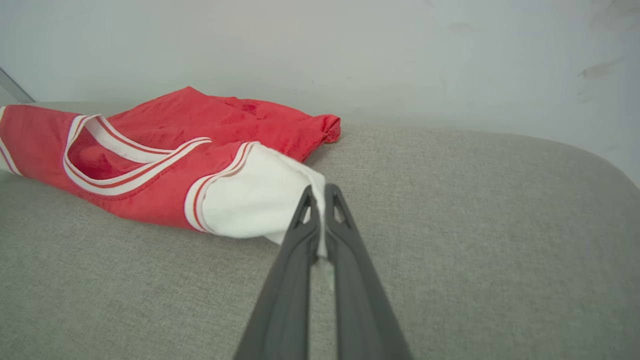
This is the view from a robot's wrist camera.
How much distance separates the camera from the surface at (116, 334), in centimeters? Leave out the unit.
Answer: 16.2
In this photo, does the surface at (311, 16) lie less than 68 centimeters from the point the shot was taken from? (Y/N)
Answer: Y
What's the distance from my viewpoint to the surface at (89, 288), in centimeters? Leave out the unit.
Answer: 18.2
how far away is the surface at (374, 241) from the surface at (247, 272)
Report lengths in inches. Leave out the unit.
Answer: 4.2
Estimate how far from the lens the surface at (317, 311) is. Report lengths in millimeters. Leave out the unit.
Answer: 166
